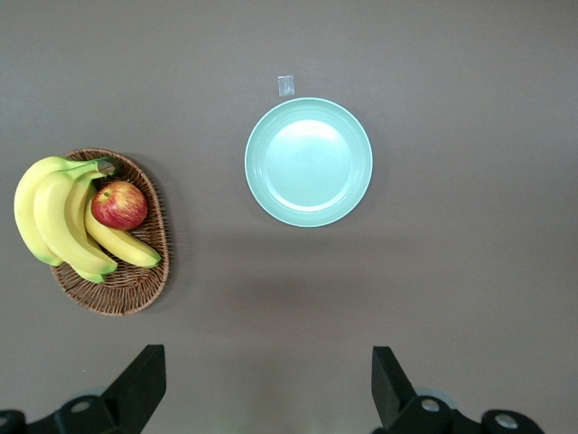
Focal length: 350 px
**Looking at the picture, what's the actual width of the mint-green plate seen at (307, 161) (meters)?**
Around 0.20 meters.

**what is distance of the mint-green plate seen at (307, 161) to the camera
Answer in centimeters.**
Around 56 centimeters.

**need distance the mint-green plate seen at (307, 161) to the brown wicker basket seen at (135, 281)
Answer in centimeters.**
Around 36 centimeters.

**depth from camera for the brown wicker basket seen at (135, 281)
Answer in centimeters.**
Around 60 centimeters.

